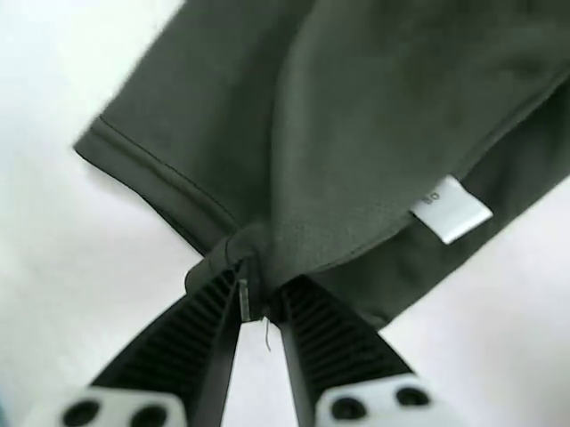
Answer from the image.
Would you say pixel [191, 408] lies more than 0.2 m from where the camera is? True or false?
false

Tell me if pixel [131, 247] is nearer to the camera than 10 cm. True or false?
false

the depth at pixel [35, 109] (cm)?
19.1 cm

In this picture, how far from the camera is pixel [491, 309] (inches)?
7.1 in

